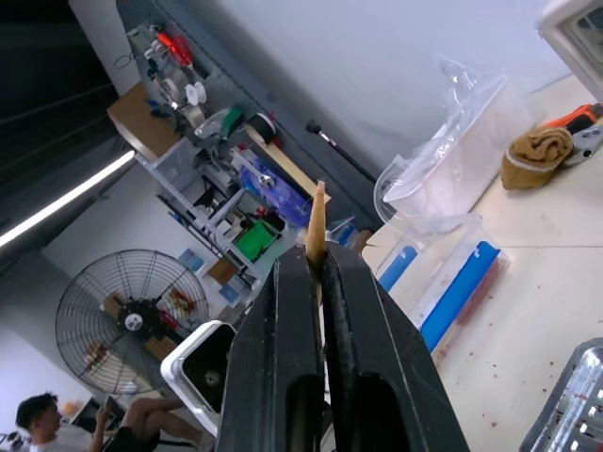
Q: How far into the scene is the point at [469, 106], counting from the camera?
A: 644 millimeters from the camera.
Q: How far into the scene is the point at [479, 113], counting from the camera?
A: 563 millimeters from the camera.
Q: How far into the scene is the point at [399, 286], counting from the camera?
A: 553 millimeters from the camera.
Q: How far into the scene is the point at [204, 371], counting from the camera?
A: 208 millimeters from the camera.
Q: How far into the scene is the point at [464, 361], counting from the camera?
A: 377 millimeters from the camera.
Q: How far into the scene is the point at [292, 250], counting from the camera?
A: 90 millimeters from the camera.
